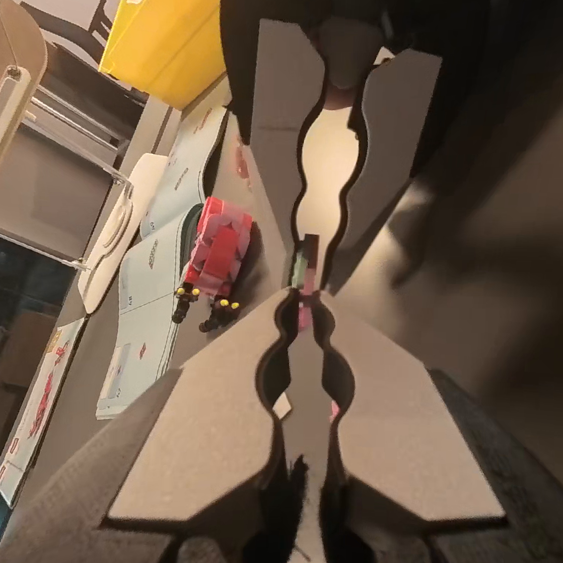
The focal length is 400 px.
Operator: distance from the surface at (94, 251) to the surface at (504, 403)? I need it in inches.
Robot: The Euclidean distance from the surface at (94, 251) to the surface at (504, 403) measures 24 inches.
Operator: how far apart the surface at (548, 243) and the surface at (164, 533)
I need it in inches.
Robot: The Euclidean distance from the surface at (548, 243) to the surface at (164, 533) measures 6 inches.
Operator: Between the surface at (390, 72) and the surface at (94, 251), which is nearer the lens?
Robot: In the comparison between the surface at (94, 251) and the surface at (390, 72), the closer to the camera is the surface at (390, 72).
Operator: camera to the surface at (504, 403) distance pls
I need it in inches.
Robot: Looking through the camera, the surface at (504, 403) is about 5 inches away.
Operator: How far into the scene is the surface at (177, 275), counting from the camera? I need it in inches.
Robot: Measured from the camera, the surface at (177, 275) is 14 inches away.
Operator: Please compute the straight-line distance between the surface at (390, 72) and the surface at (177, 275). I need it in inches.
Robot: Between the surface at (390, 72) and the surface at (177, 275), the distance is 10 inches.
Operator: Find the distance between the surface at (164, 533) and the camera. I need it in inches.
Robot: The scene depth at the surface at (164, 533) is 2 inches.
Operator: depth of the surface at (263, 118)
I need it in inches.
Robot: The camera is separated from the surface at (263, 118) by 6 inches.
